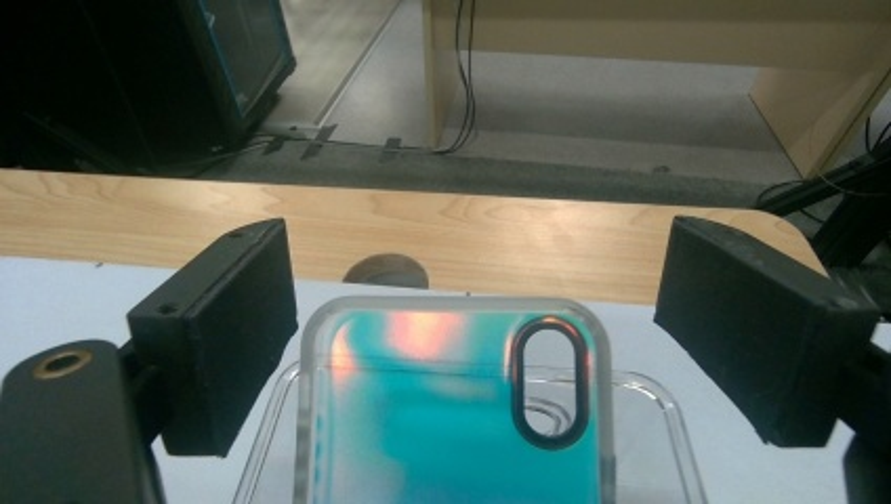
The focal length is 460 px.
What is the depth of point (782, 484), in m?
0.167
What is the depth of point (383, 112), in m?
1.751
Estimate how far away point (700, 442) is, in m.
0.178
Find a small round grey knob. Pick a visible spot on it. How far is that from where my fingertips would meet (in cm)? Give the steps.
Where the fingertips would meet: pixel (480, 278), depth: about 11.2 cm
Small round grey knob: pixel (383, 271), depth: about 26.8 cm
Forward = object depth - fingertip depth = 26.8 - 11.2 = 15.6 cm
Right of the fingertips: about -4.5 cm
Down from the fingertips: about 0.5 cm
Distance = sqrt(forward^2 + right^2 + down^2) = sqrt(15.6^2 + (-4.5)^2 + 0.5^2) = 16.2 cm
